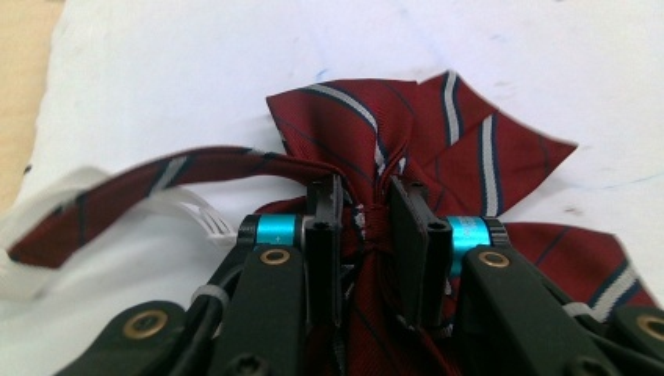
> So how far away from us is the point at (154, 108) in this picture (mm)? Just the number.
149
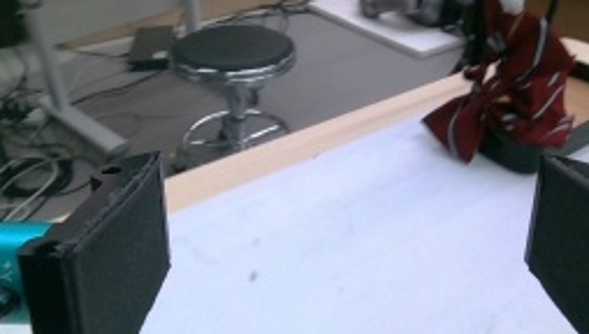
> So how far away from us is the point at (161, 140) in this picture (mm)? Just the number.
1632
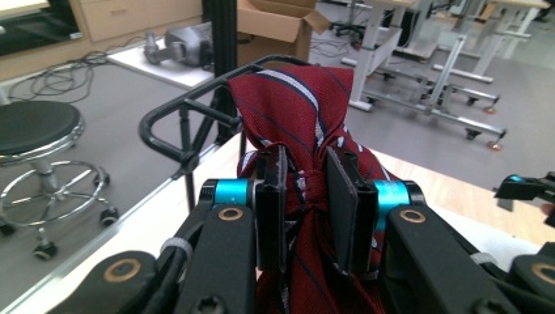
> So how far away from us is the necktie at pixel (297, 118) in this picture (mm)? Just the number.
109
